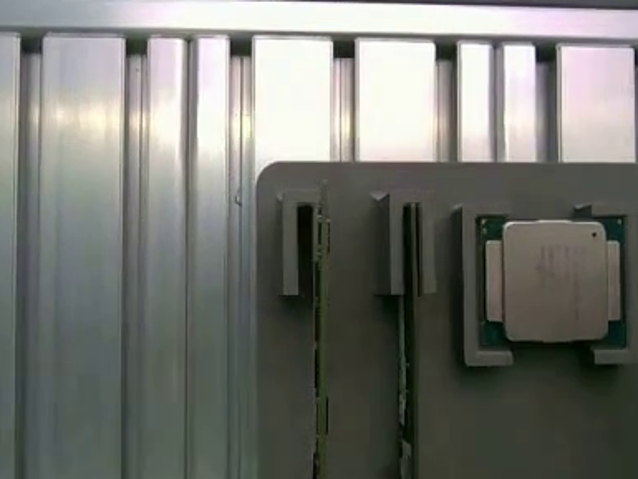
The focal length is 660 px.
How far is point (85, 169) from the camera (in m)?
0.25
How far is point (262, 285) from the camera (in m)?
0.24
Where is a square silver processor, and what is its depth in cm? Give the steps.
Position in the image: (549, 294)
Edges: (486, 281), (607, 281)
Size in pixels = 607 - 486 = 121 px
Physical size: about 4.4 cm
Distance = focal length * physical size / size in pixels = 660 * 4.4 / 121 = 24.0 cm
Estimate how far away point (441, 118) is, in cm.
25.6
